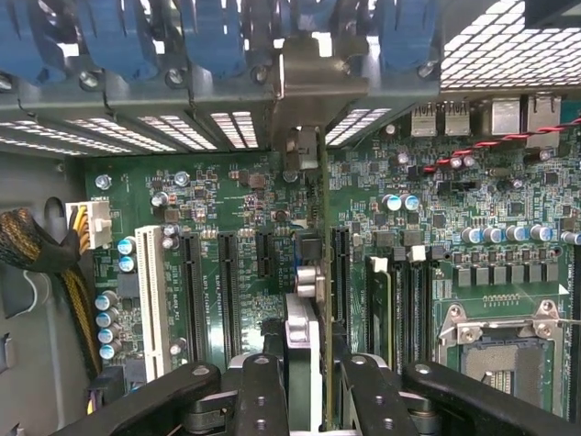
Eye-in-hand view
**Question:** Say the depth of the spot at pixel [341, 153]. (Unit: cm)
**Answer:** 19.9

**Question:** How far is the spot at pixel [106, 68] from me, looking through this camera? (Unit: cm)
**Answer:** 7.8

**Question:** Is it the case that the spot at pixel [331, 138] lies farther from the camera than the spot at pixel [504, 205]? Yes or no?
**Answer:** No

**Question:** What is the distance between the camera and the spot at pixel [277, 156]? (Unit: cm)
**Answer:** 19.8

